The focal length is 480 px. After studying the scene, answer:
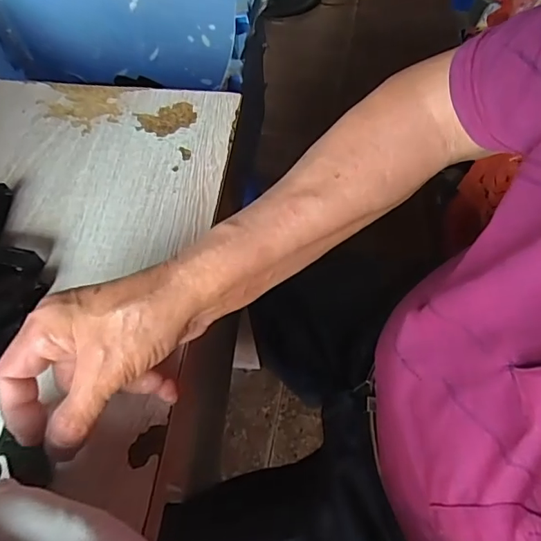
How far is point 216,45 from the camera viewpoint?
0.84 meters

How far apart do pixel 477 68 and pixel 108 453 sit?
34.8 centimetres

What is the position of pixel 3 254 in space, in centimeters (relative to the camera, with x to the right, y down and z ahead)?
(-20.0, -1.8, 40.8)

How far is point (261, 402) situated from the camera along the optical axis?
113.0 cm

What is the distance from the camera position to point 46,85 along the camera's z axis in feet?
1.71

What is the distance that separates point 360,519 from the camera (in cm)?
43.9

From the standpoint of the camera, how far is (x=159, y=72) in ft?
2.98

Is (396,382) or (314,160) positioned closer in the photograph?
(314,160)

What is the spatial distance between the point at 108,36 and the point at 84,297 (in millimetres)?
719

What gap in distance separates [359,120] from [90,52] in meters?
0.76

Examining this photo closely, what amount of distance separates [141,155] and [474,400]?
358 mm

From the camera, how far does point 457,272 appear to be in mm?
321

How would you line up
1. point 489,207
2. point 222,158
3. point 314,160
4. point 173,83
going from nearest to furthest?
point 314,160, point 222,158, point 489,207, point 173,83

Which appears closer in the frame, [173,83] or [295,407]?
[173,83]

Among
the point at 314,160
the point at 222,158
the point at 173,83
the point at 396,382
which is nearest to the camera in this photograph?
the point at 314,160

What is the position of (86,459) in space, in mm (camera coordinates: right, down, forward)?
(-112, 113, 357)

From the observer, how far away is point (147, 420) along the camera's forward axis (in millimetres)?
364

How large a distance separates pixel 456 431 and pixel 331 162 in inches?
7.44

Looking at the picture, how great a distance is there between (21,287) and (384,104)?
0.30 m

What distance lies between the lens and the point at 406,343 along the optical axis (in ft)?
1.17

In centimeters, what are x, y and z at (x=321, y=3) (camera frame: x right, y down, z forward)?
(21.0, -110.5, 181.0)

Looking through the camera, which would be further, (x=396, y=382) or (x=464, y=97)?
(x=396, y=382)

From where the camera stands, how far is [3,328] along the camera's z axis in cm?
38.2
